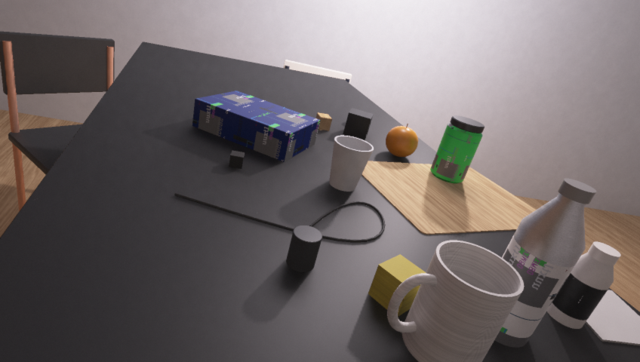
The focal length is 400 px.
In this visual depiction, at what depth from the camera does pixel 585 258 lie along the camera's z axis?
48.7 cm

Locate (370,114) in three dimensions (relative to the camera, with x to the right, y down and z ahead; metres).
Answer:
(0.130, -0.173, 1.026)

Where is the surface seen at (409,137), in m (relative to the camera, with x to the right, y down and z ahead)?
(0.207, -0.100, 0.914)

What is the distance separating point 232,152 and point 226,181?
0.237ft

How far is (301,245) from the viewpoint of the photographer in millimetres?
461

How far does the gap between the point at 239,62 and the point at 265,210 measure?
1107 mm

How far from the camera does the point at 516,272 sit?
0.39 metres

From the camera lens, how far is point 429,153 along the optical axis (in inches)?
40.97

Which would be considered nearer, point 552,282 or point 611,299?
point 552,282

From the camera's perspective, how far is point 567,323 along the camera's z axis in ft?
1.65

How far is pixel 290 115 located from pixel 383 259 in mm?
423

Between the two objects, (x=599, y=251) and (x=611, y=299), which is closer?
(x=599, y=251)

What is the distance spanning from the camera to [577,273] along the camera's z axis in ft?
1.60

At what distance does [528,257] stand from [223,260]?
33.4 cm

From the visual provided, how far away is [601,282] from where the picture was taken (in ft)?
1.55

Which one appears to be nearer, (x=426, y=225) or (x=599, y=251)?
(x=599, y=251)

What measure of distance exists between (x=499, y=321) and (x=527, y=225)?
113 mm

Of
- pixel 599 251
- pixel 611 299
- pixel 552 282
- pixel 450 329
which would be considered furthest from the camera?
pixel 611 299

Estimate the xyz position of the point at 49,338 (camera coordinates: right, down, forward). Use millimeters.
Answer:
(-223, 130, 326)

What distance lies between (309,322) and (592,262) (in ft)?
1.16

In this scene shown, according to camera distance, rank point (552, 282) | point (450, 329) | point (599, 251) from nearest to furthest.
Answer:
point (450, 329) → point (552, 282) → point (599, 251)

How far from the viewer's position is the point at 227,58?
1.55m

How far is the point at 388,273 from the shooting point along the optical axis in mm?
444
